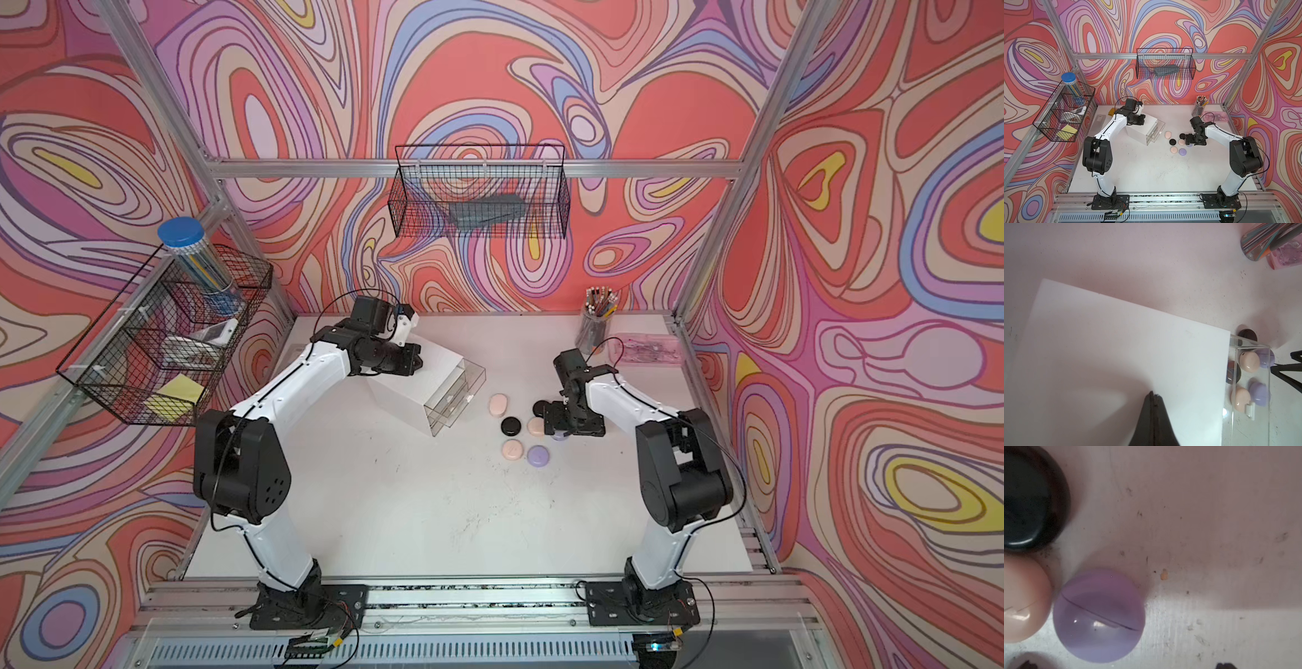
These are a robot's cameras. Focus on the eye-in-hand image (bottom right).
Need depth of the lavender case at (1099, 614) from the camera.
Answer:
The depth of the lavender case at (1099, 614) is 10.1 cm.
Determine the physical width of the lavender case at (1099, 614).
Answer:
The lavender case at (1099, 614) is approximately 4.7 cm in width.
